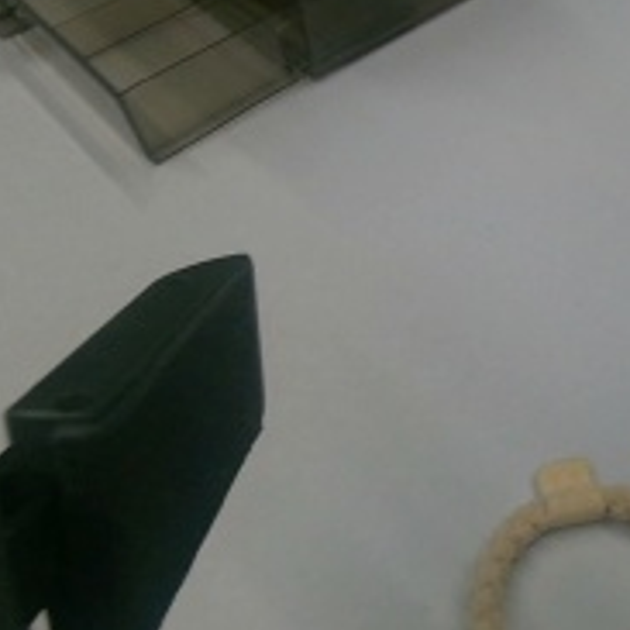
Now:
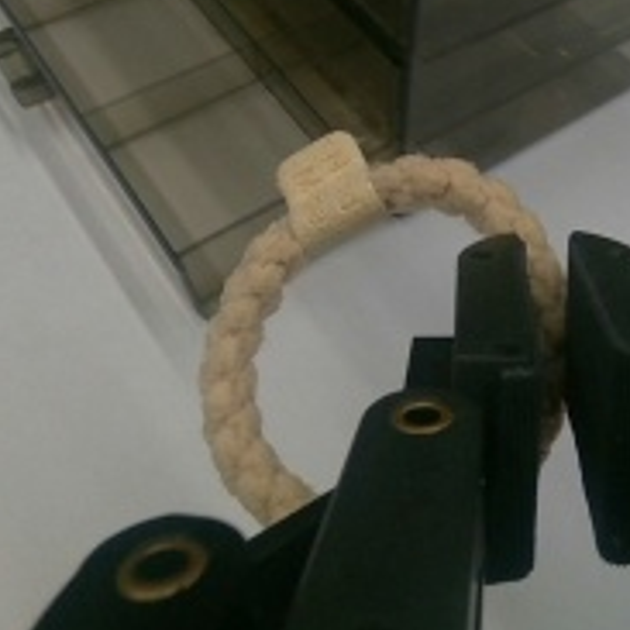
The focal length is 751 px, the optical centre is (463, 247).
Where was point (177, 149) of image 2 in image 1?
[129, 58]
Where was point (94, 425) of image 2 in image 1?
[64, 239]
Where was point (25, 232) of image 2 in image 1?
[7, 126]
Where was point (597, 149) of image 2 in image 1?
[489, 16]
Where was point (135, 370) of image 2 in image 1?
[97, 201]
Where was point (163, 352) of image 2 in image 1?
[120, 188]
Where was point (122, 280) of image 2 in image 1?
[86, 147]
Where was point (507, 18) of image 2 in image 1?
out of view
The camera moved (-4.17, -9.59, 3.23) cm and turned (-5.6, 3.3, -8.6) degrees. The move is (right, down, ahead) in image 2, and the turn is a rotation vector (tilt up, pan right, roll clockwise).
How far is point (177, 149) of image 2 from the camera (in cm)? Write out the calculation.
Same point in image 1: (129, 58)
Lens distortion: small
With the camera's turn undone = (129, 58) rotated by (5.6, -3.3, 8.6) degrees = (103, -83)
Shift in y = -83 - 149 = -232 px
Pixels from centre = -83 - 247 = -330 px
Depth = (focal length * move down - pixels from centre * move ahead) / shift = (751 * (-9.59) - (-330) * 3.23) / (-232) = (-7202.09 - (-1065.9)) / (-232) = -6136.19 / (-232) = 26.4 cm
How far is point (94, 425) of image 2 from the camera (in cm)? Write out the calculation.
Same point in image 1: (64, 239)
Lens distortion: small
With the camera's turn undone = (64, 239) rotated by (5.6, -3.3, 8.6) degrees = (14, 98)
Shift in y = 98 - 425 = -327 px
Pixels from centre = 98 - 247 = -149 px
Depth = (focal length * move down - pixels from centre * move ahead) / shift = (751 * (-9.59) - (-149) * 3.23) / (-327) = (-7202.09 - (-481.27)) / (-327) = -6720.82 / (-327) = 20.6 cm
